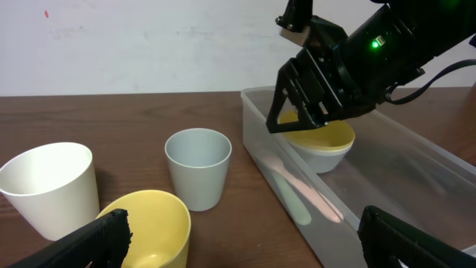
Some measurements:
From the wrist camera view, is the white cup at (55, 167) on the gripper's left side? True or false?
True.
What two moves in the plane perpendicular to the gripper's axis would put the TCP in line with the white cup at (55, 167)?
8.2 inches to the left / 3.2 inches down.
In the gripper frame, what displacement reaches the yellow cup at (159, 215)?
3.0 inches to the left / 3.9 inches down / 4.0 inches forward.
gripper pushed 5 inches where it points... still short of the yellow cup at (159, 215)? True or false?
False.
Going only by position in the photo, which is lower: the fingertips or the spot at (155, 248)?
The spot at (155, 248).
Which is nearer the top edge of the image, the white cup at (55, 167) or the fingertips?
The white cup at (55, 167).
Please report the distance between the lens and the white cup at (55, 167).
Approx. 10.6 inches.
